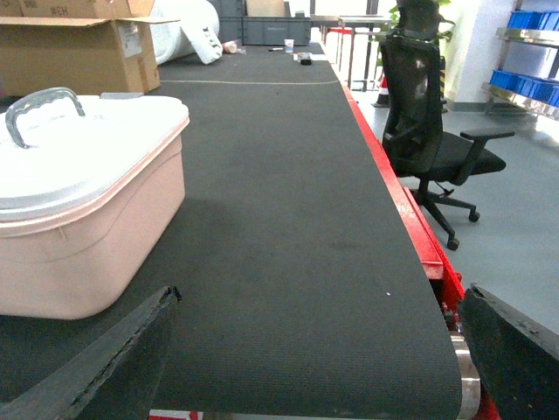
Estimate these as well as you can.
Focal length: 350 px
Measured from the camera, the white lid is 13.2 inches away.
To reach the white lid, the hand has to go left.
